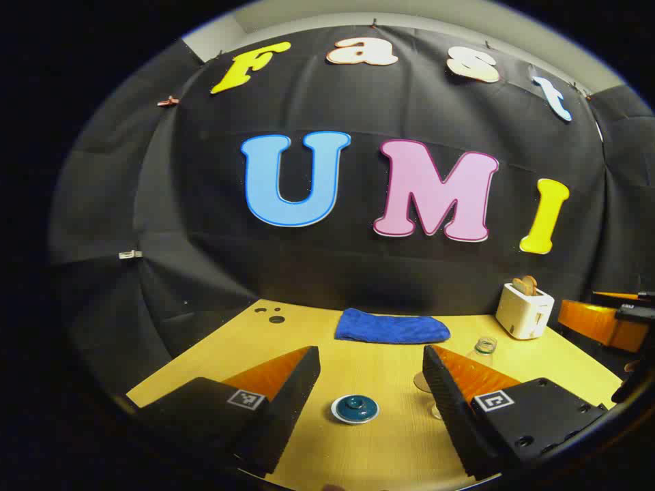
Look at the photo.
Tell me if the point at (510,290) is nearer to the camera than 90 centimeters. Yes
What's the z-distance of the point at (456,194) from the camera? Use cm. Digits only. 52.9
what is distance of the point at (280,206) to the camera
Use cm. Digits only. 63.8
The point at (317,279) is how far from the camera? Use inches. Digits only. 28.2
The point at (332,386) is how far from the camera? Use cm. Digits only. 38.4
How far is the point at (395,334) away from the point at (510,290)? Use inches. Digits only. 16.6
